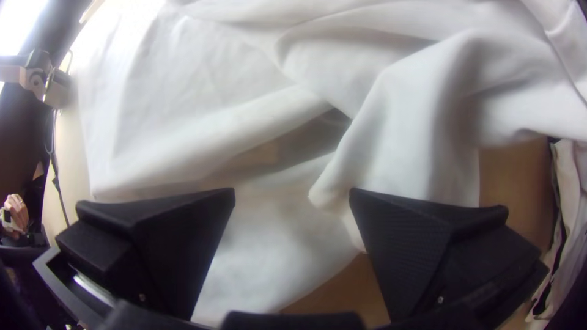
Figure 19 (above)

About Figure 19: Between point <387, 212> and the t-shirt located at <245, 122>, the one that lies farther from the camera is the t-shirt located at <245, 122>.
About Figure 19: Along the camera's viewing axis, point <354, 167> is 114 millimetres out.
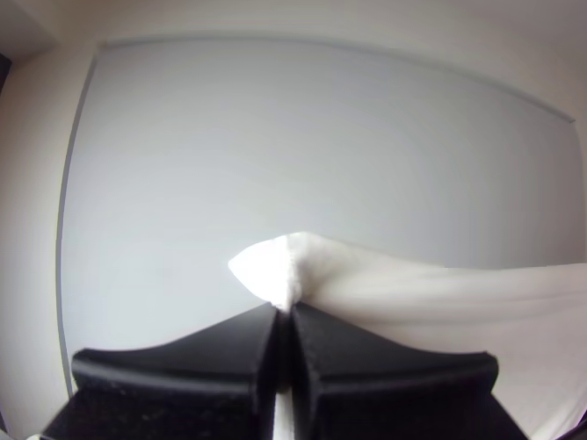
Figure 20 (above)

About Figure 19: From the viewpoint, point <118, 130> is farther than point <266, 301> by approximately 57 millimetres.
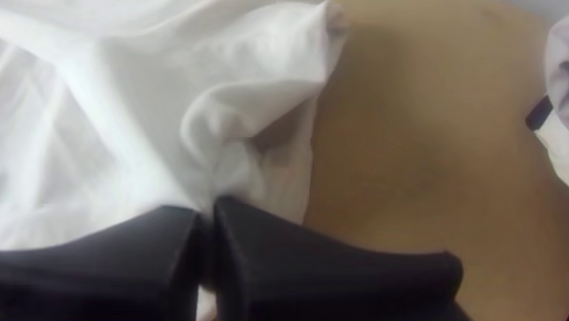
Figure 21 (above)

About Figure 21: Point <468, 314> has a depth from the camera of 191 millimetres.
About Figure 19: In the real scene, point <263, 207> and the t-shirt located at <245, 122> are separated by 58 millimetres, point to point.
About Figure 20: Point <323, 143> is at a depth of 763 millimetres.
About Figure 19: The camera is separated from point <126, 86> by 186 millimetres.
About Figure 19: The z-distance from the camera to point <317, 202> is 127 millimetres.
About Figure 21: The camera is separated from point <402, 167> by 238 millimetres.
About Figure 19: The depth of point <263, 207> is 137 millimetres.
